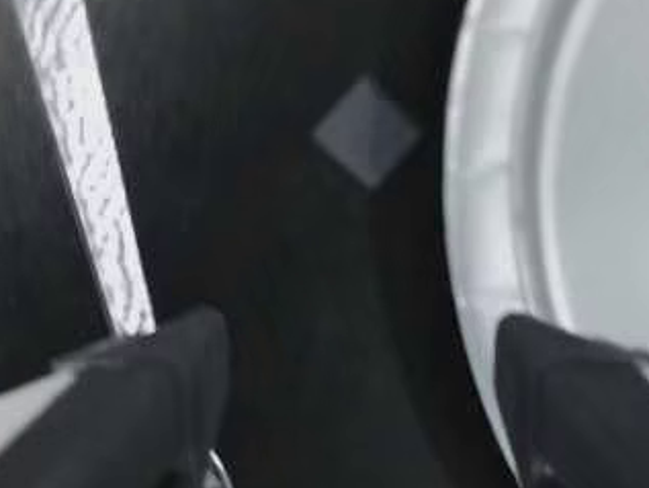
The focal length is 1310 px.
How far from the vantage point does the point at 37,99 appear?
27.4 cm

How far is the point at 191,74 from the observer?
0.927 ft

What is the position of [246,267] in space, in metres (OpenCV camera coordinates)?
(-0.017, 0.005, 0.285)

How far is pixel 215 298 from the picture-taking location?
283mm

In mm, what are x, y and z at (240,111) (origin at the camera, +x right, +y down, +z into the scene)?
(-18, -28, 285)

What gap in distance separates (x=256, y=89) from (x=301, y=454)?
0.264 ft

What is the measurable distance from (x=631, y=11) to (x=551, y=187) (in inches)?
1.78

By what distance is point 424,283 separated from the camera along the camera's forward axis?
0.970 feet

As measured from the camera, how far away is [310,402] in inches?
11.35

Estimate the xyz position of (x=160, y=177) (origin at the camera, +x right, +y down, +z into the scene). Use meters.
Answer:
(-0.035, -0.014, 0.280)

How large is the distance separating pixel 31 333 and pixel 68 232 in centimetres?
2.2

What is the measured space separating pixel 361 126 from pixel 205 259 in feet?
0.150

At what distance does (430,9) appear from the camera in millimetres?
297

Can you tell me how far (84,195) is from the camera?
276 millimetres

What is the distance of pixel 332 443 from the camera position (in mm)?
290

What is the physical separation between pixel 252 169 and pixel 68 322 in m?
0.051

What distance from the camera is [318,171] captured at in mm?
290
